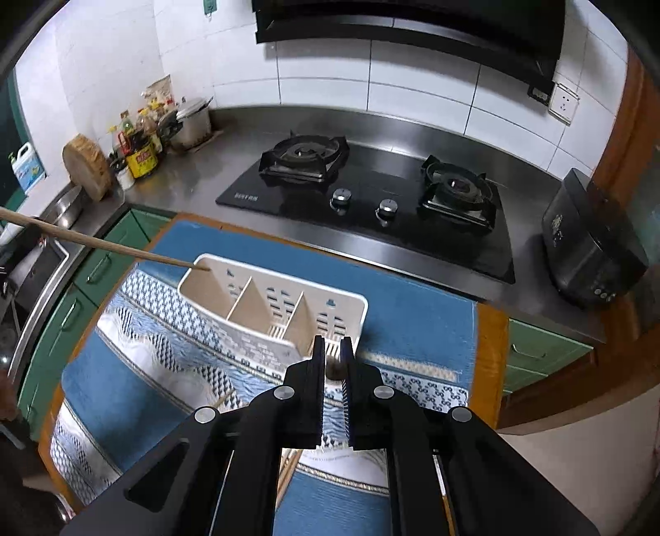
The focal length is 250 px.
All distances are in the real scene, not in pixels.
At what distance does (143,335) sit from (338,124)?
2.719 feet

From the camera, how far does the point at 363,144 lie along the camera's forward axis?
2.554 feet

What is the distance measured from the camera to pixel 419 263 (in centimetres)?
47.5

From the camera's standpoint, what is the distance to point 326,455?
0.263m

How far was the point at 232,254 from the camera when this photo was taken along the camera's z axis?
0.465m

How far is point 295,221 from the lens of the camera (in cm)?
54.4

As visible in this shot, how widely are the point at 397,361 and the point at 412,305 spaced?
0.102m

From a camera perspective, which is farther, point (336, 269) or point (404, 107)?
point (404, 107)

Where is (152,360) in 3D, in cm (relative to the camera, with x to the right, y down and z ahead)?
(-28.9, 13.1, 33.0)

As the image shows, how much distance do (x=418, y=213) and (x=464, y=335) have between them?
1.048 ft

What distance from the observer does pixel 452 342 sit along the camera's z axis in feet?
1.161

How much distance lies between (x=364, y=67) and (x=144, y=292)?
33.58 inches

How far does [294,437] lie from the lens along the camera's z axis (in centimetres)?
6.7

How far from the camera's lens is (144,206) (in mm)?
639

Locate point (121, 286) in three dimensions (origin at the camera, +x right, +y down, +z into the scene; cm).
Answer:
(-44.8, 1.2, 41.4)

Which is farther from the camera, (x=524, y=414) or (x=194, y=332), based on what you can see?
(x=524, y=414)

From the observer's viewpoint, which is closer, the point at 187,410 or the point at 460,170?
the point at 187,410

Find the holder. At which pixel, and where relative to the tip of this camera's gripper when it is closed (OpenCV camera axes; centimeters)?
(272,313), offset (-7.4, 0.6, 19.4)
